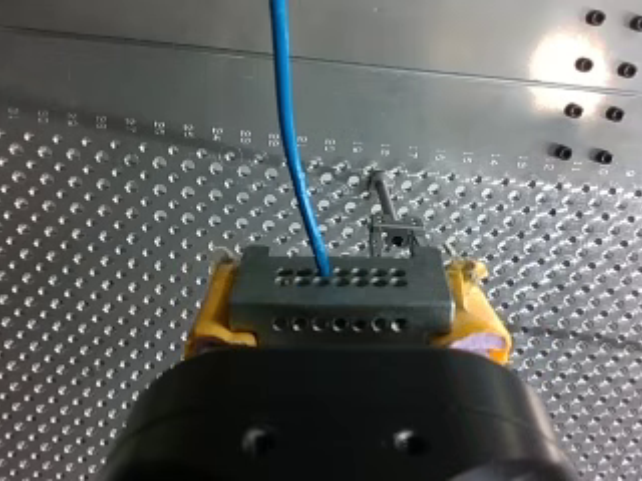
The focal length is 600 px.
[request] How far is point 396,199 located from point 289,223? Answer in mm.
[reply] The direct distance between point 396,199 and point 289,223 works out to 84 mm.
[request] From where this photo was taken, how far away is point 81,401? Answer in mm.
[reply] Point 81,401 sits 528 mm from the camera.
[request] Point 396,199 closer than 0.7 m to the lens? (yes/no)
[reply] Yes.
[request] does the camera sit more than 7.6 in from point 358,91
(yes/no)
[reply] Yes.
